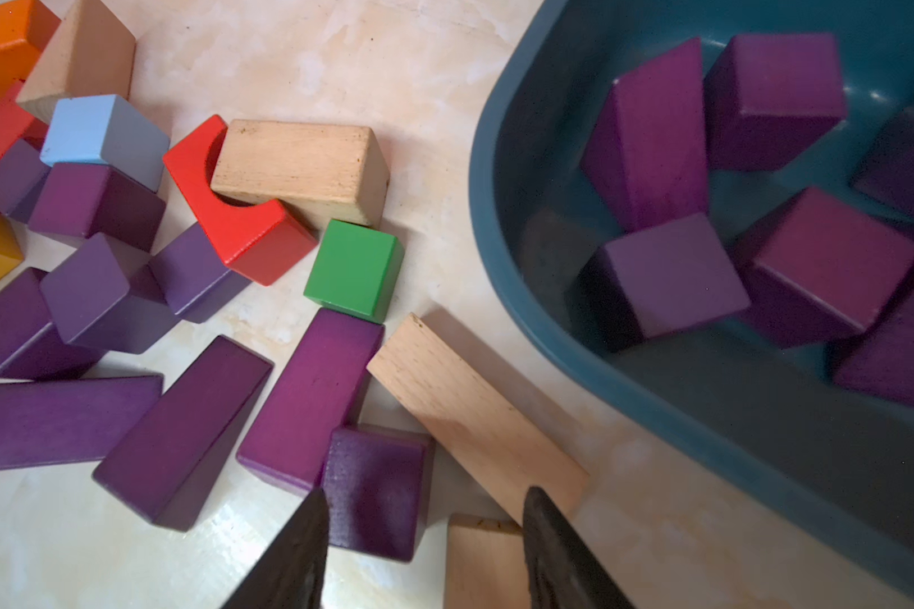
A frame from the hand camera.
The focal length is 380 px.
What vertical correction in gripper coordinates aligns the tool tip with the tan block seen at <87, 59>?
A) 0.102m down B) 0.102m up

B

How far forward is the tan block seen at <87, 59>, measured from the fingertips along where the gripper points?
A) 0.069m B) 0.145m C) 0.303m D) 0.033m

B

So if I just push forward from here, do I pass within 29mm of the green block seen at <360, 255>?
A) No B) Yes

A

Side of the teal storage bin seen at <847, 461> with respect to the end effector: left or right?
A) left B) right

B

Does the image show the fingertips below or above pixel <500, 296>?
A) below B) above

A

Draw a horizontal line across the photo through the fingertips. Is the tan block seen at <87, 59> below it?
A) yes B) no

B

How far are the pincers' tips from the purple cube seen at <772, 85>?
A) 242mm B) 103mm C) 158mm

C

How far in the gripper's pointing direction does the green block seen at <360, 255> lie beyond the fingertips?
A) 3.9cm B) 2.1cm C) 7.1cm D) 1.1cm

C

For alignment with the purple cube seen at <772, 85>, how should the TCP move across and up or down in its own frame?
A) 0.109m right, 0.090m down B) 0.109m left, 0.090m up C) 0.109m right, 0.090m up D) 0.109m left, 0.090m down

C

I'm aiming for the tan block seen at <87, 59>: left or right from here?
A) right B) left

B

